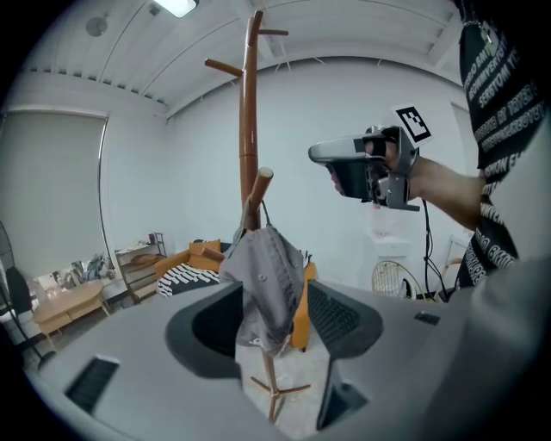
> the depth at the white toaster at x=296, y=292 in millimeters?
No white toaster in view.
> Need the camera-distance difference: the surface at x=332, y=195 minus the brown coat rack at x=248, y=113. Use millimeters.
924mm.
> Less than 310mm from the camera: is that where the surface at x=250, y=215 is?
Yes.
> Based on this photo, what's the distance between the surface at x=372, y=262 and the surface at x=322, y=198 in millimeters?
711mm.
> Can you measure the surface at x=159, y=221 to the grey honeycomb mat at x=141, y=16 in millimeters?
Grey honeycomb mat not found.
